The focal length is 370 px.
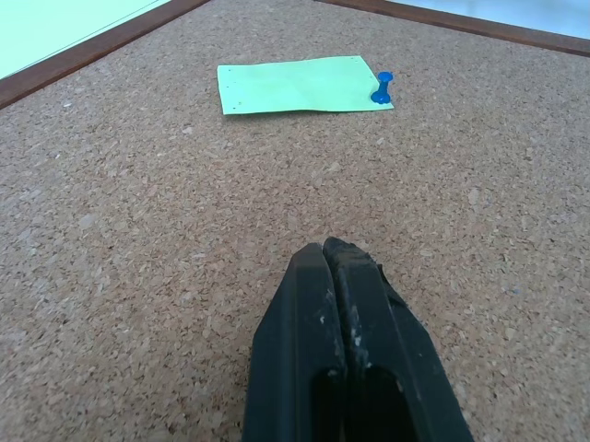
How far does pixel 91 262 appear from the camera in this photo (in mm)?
104

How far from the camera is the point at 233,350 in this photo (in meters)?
0.089

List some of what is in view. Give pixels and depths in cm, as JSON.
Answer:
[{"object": "blue pushpin", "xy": [383, 87], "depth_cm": 15.7}, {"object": "green note", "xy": [300, 85], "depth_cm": 16.8}]

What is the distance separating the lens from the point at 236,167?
0.132 meters

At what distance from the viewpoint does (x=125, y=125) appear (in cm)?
14.6

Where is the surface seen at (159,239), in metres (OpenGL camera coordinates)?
(-0.041, -0.005, -0.110)

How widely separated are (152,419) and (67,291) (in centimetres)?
4.3

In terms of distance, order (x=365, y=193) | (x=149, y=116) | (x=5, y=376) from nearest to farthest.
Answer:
(x=5, y=376), (x=365, y=193), (x=149, y=116)

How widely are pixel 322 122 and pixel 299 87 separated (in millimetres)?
27

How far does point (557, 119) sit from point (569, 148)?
0.021 metres

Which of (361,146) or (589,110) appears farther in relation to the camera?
(589,110)

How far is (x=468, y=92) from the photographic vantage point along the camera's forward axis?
0.555 ft

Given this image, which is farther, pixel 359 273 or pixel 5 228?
pixel 5 228

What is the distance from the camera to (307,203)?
0.121 m

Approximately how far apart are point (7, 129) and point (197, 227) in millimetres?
97

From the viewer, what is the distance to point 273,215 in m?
0.118

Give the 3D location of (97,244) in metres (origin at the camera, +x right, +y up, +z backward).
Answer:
(-0.059, -0.007, -0.108)

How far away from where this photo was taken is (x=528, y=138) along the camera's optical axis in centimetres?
14.8
